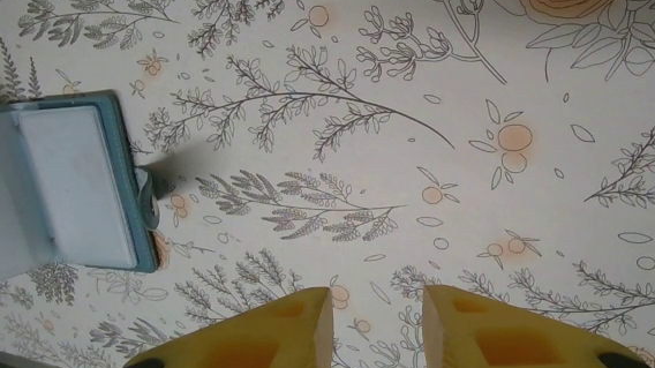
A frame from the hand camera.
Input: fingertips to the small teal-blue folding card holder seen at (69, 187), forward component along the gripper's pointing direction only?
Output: ~151 mm
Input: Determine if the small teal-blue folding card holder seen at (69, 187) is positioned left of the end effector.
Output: Yes
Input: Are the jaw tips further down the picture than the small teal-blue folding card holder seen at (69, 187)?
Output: Yes
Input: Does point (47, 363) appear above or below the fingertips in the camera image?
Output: Below
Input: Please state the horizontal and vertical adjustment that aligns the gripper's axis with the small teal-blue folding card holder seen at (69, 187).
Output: Left 174 mm and down 64 mm
